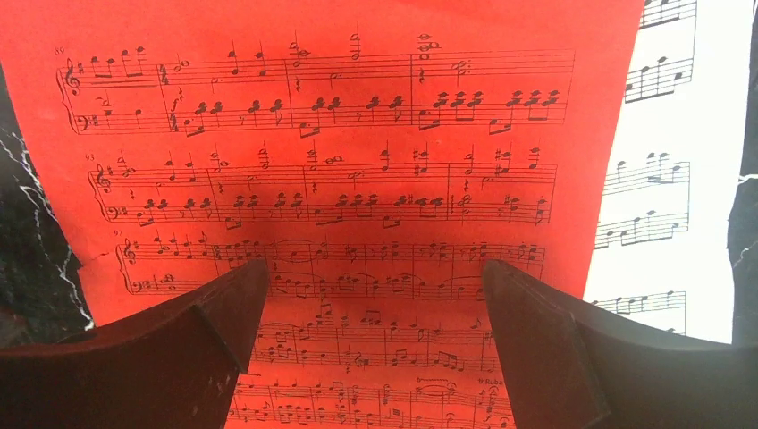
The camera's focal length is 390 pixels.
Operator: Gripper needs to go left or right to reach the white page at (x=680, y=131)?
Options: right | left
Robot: right
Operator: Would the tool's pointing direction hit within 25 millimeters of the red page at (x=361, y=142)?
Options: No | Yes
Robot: No
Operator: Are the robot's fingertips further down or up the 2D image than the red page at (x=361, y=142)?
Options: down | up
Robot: down
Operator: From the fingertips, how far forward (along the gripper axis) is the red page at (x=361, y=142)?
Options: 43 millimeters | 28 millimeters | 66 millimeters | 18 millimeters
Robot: 28 millimeters
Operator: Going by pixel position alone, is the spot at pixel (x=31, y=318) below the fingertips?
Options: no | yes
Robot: yes
